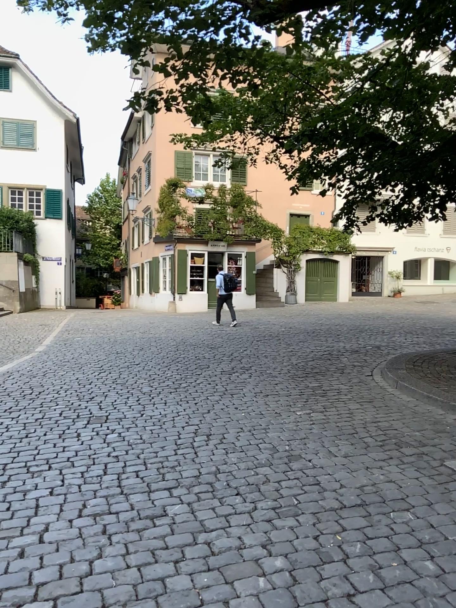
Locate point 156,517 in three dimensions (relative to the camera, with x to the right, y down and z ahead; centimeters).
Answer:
(-42, 126, 295)

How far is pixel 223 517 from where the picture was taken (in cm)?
293

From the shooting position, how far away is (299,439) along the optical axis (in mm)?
4250

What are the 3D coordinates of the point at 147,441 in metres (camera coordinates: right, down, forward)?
(-0.69, 1.18, 4.25)

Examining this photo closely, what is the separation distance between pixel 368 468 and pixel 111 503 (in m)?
1.81

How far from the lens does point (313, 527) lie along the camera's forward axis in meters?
2.81

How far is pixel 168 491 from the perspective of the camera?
3.30 metres

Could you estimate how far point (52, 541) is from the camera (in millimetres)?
2701

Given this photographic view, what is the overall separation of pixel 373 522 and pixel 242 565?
0.86m

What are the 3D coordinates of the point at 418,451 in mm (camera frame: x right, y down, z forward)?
(1482, 1168, 3953)

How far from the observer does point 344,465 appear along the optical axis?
3.69 metres

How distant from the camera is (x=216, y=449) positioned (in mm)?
4070

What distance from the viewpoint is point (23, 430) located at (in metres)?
4.53

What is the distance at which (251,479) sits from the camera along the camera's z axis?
3.46 m
